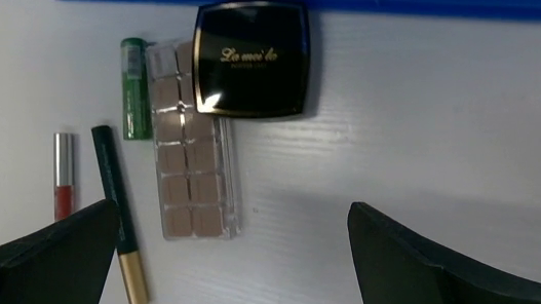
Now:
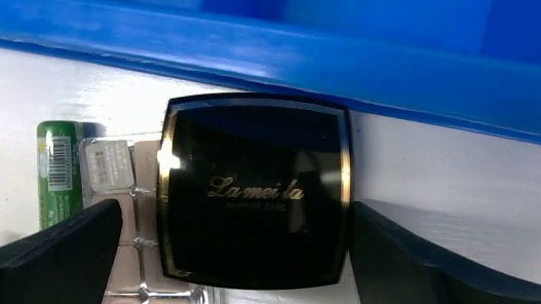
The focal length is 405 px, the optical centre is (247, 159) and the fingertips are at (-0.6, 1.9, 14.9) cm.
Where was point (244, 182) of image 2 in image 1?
[242, 51]
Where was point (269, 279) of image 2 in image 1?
[259, 109]
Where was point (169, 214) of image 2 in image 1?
[199, 72]
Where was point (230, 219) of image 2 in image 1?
[234, 74]
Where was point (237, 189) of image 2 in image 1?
[238, 55]
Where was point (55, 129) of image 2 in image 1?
[131, 42]
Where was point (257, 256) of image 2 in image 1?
[251, 96]
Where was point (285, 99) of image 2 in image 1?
[267, 0]
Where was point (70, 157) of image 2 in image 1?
[140, 59]
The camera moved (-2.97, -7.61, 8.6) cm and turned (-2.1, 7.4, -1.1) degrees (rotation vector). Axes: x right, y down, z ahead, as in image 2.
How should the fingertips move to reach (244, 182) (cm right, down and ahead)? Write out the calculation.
Same point in image 1: (242, 51)
Lens distortion: small
With the camera's turn undone = (242, 51) rotated by (2.1, -7.4, 1.1) degrees = (191, 33)
Parallax in y = 33 - 182 = -149 px
Pixels from centre = 33 - 159 = -126 px
Depth = (focal length × move down - pixels from centre × move ahead) / parallax = (405 × (-7.61) - (-126) × 8.6) / (-149) = (-3082.05 - (-1083.6)) / (-149) = -1998.45 / (-149) = 13.4 cm
Right of the camera = (x - centre x) × depth / focal length = (244 - 247) × 13.4 / 405 = -0.1 cm
Down from the camera = (y - centre y) × depth / focal length = (182 - 159) × 13.4 / 405 = 0.8 cm
From the fingertips = (right, down, depth) - fingertips = (-0.1, 0.8, 13.4) - (-0.6, 1.9, 14.9) = (0.5, -1.1, -1.5) cm
Between the fingers? no
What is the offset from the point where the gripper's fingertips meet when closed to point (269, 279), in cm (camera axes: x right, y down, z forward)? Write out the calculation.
Same point in image 1: (259, 109)
Lens distortion: small
With the camera's turn undone = (259, 109) rotated by (2.1, -7.4, 1.1) degrees = (208, 93)
Parallax in y = 93 - 279 = -186 px
Pixels from centre = 93 - 159 = -66 px
Depth = (focal length × move down - pixels from centre × move ahead) / parallax = (405 × (-7.61) - (-66) × 8.6) / (-186) = (-3082.05 - (-567.6)) / (-186) = -2514.45 / (-186) = 13.5 cm
Right of the camera = (x - centre x) × depth / focal length = (269 - 247) × 13.5 / 405 = 0.7 cm
Down from the camera = (y - centre y) × depth / focal length = (279 - 159) × 13.5 / 405 = 4.0 cm
From the fingertips = (right, down, depth) - fingertips = (0.7, 4.0, 13.5) - (-0.6, 1.9, 14.9) = (1.3, 2.1, -1.4) cm
Between the fingers? maybe
